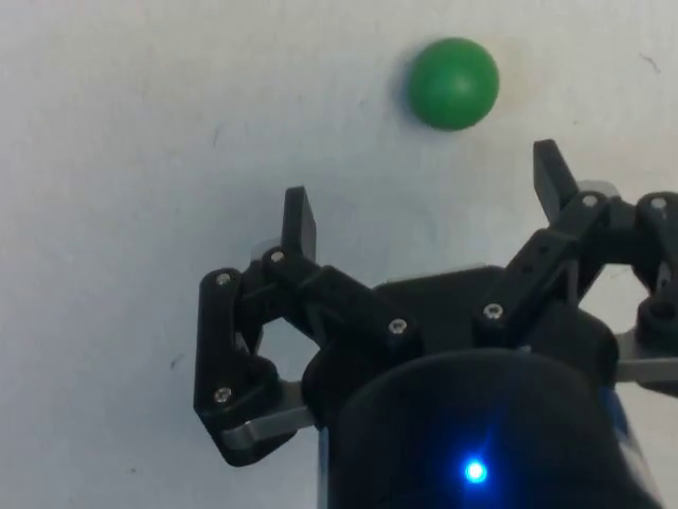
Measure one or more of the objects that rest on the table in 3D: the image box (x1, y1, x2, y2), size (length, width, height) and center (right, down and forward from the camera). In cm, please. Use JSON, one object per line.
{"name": "green ball", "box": [408, 38, 499, 130], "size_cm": [4.1, 3.7, 4.1], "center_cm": [5.4, -8.6, 31.5]}

